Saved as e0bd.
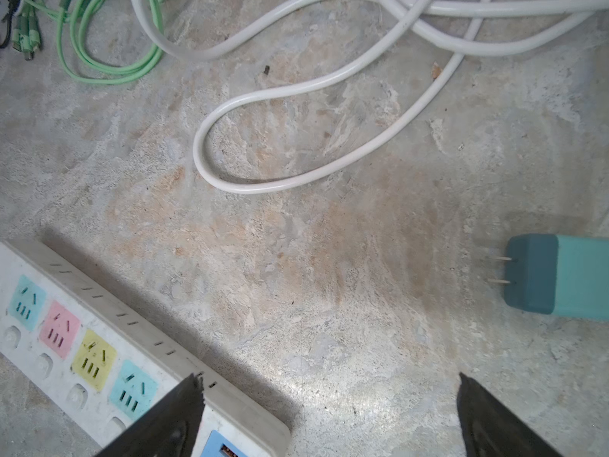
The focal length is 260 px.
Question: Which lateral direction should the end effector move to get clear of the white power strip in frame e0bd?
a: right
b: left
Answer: a

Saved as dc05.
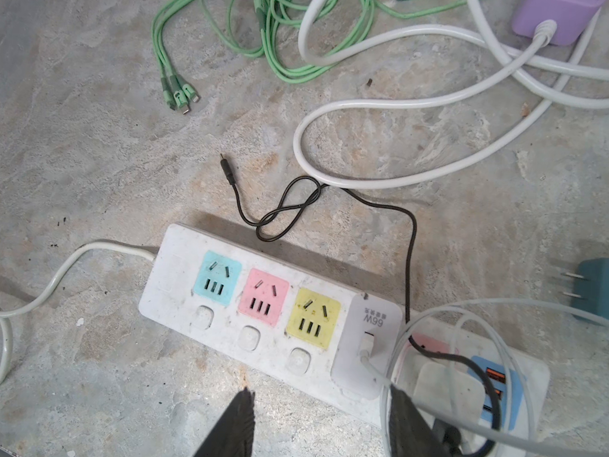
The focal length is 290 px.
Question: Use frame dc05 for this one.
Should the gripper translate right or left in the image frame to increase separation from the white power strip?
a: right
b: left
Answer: a

